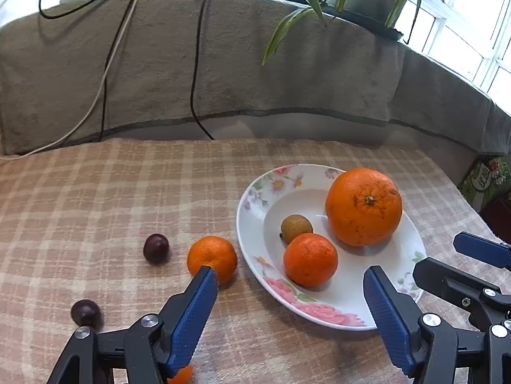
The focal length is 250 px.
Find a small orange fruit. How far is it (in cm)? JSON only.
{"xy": [214, 252], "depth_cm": 16.7}
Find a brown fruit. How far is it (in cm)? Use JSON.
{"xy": [294, 225], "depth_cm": 21.0}
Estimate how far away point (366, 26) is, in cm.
28.8
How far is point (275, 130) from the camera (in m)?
0.378
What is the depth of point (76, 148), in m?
0.236
